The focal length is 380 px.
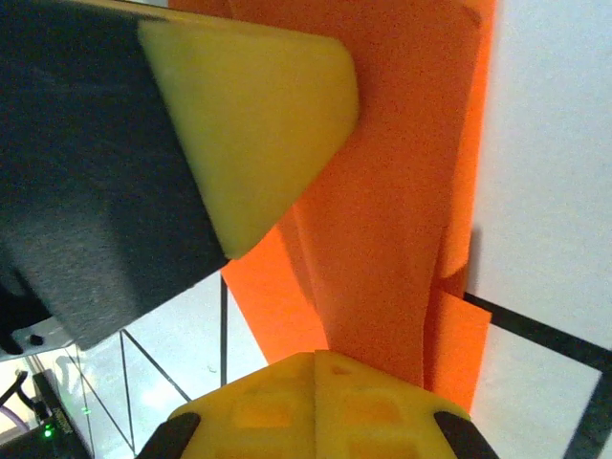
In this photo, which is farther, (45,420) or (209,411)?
(45,420)

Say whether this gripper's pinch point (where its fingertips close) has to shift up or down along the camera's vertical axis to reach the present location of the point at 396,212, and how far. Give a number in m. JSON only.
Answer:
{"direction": "up", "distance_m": 0.038}

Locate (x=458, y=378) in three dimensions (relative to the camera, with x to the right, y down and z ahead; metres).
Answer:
(0.030, 0.028, 0.074)

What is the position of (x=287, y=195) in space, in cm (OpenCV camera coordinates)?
(-0.3, -0.6, 6.3)

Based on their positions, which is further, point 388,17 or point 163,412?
point 163,412

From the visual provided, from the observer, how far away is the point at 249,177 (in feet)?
0.185

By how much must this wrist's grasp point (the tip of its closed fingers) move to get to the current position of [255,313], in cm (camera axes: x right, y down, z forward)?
(-1.6, -1.2, 1.2)

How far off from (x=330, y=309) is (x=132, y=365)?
0.178 m

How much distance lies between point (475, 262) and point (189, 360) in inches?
5.16

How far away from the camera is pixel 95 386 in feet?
0.941

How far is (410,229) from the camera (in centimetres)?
7.0

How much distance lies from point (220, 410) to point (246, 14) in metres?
0.082

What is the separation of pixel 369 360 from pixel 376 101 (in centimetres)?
5.3

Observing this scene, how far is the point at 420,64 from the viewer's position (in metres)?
0.062

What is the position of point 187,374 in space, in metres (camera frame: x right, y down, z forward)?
(-0.052, 0.062, 0.164)

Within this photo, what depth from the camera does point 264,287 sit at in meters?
0.099

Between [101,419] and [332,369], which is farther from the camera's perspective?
[101,419]

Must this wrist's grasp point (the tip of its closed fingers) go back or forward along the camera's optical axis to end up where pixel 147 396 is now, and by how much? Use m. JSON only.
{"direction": "forward", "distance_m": 0.114}

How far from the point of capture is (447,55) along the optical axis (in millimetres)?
60

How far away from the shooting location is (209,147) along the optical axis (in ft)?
0.168

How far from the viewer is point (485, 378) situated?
7.1cm

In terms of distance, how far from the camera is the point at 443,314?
72 millimetres

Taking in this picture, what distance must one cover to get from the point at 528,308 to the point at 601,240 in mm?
16

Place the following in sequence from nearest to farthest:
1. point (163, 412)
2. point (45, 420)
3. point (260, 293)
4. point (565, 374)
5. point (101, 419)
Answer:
point (565, 374)
point (260, 293)
point (163, 412)
point (101, 419)
point (45, 420)

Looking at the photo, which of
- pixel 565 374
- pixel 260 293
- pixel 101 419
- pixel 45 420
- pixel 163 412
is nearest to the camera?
pixel 565 374

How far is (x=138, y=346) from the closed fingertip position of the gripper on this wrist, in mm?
143
